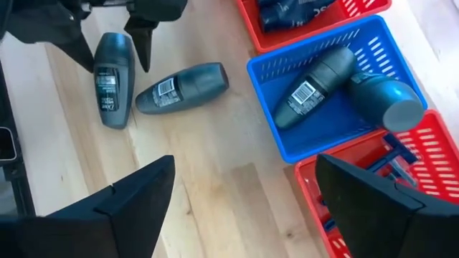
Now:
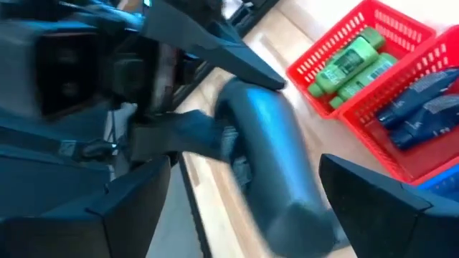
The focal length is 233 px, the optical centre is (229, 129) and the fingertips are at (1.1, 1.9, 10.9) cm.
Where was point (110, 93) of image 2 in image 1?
out of view
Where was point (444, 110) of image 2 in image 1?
[307, 2]
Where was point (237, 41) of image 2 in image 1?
out of view
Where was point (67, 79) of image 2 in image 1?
out of view
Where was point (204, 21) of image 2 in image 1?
out of view
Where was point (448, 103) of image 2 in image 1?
out of view
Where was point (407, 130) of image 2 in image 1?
[277, 11]
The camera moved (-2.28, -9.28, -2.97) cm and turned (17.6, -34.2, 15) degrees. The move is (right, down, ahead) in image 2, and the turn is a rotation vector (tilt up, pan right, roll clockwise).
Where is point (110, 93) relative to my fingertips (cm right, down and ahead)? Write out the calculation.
Match in image 1: out of view, so can't triangulate
Depth by eye ≈ 14.9 cm
Right of the camera = (x - centre x) · depth / focal length = (110 - 229) · 14.9 / 233 = -7.6 cm
Down from the camera = (y - centre y) · depth / focal length = (93 - 129) · 14.9 / 233 = -2.3 cm
From the fingertips = (right, down, depth) - fingertips = (-7.6, -2.3, 14.9) - (1.1, 1.9, 10.9) = (-8.7, -4.2, 4.0) cm
Between the fingers? no
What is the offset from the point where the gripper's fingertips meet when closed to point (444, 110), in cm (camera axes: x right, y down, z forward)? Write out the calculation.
Match in image 1: (307, 2)
Lens distortion: small
Without the rotation = (307, 2) rotated by (-17.6, 34.2, -15) degrees = (451, 12)
Disparity in y = 12 - 110 = -98 px
Pixels from centre = 12 - 129 = -117 px
Depth = (focal length · move down - pixels from centre · move ahead) / disparity = (233 · (-9.28) - (-117) · (-2.97)) / (-98) = (-2162.24 - 347.49) / (-98) = -2509.73 / (-98) = 25.6 cm
Right of the camera ≈ 24.0 cm
Down from the camera ≈ -2.1 cm
From the fingertips = (right, down, depth) - fingertips = (24.0, -2.1, 25.6) - (1.1, 1.9, 10.9) = (22.9, -4.0, 14.7) cm
Between the fingers? no
